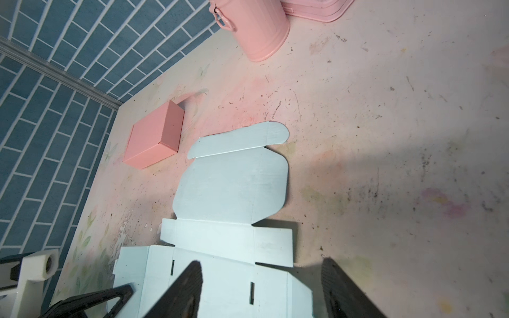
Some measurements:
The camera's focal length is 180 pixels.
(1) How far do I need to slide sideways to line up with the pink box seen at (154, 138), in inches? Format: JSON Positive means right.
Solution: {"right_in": -8.3}
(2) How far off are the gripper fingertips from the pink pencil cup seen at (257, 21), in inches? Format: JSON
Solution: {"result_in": 12.2}
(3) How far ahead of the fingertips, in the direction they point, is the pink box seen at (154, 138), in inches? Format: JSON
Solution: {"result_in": 11.7}
